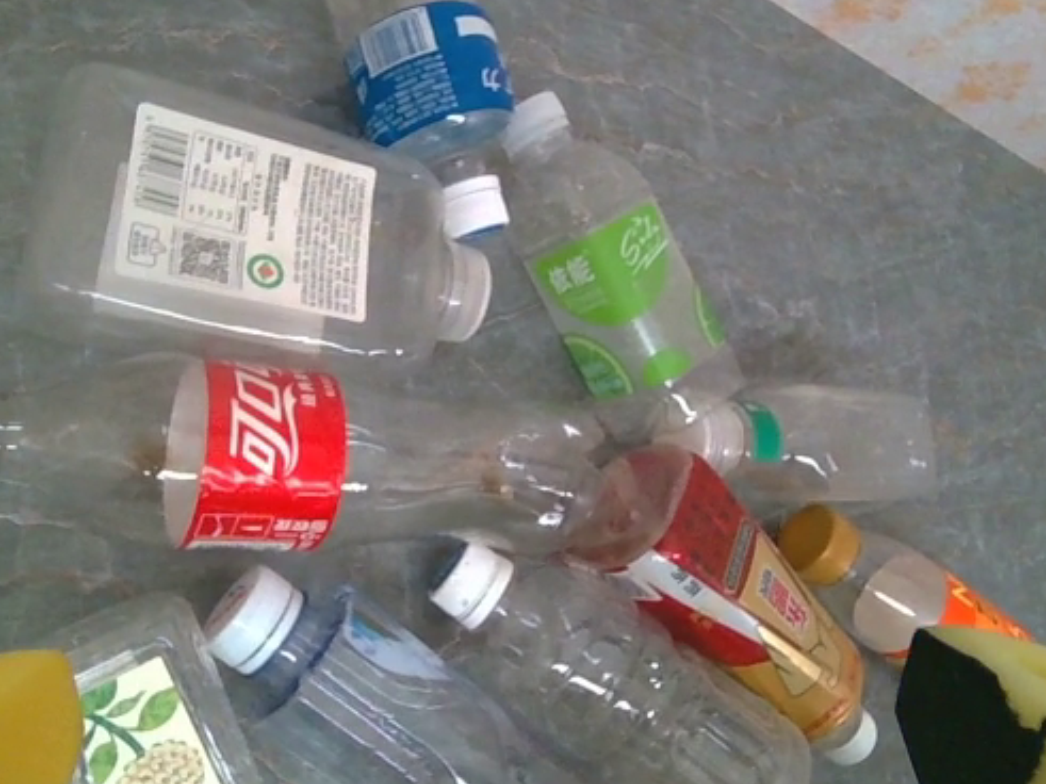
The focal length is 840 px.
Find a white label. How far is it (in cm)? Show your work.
Position in the image: (233, 211)
Opposite edges: (122, 187), (369, 237)
Size in the image = sqrt((369 - 122)^2 + (237 - 187)^2) = 252 px
Real size ≈ 8.4 cm
Distance from the camera = focal length * real size / size in the image = 840 * 8.4 / 252 = 28.0 cm
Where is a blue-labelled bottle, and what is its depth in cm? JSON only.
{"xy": [412, 24], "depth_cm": 32.4}
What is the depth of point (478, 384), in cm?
37.7
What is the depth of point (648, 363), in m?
0.361
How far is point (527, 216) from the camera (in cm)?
37.6
